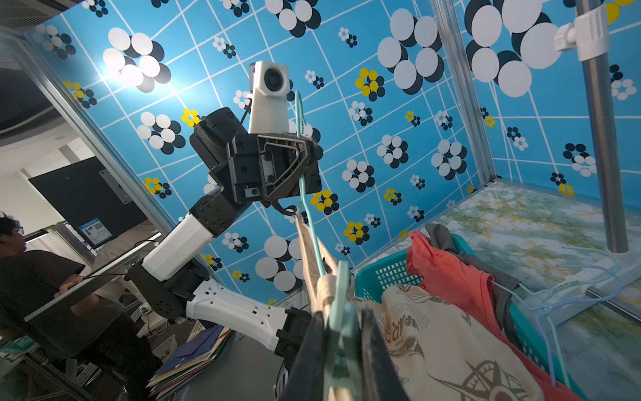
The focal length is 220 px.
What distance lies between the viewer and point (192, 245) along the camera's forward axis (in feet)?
1.244

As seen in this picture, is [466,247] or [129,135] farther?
[129,135]

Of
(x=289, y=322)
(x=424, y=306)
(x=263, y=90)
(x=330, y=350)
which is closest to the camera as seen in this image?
(x=330, y=350)

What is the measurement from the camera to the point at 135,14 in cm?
56.0

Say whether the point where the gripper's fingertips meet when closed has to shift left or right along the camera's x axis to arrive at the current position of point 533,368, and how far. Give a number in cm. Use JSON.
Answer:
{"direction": "right", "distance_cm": 23.9}

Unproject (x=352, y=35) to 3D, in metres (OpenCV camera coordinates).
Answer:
(0.056, -0.443, 0.663)

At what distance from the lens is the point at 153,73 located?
594 mm

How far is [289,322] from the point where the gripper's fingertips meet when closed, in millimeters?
434

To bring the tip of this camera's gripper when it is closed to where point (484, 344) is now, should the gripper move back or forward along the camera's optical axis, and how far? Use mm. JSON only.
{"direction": "forward", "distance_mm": 157}

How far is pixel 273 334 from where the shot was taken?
44.5 centimetres

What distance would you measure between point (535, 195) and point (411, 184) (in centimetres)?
34.1

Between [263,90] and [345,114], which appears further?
[345,114]

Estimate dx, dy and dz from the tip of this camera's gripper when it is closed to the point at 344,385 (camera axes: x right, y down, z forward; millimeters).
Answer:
(2, -3, -35)

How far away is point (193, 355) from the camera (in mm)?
725

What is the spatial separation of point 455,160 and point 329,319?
884mm

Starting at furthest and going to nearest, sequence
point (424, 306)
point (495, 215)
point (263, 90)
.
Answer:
1. point (495, 215)
2. point (424, 306)
3. point (263, 90)

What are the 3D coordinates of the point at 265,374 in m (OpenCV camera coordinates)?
(-0.173, 0.423, 0.569)

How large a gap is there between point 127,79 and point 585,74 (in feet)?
3.074

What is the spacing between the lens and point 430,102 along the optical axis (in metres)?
0.754

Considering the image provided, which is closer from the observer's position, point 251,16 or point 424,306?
point 424,306

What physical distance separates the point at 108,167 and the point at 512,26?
3.573ft

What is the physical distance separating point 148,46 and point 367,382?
2.699 feet

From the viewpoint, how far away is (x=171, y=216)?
0.691 metres

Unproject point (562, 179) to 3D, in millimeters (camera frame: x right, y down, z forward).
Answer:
(620, -40, 605)

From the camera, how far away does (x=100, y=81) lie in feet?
1.893

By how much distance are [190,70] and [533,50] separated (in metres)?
0.868

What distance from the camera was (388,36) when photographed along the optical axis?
68.0 cm
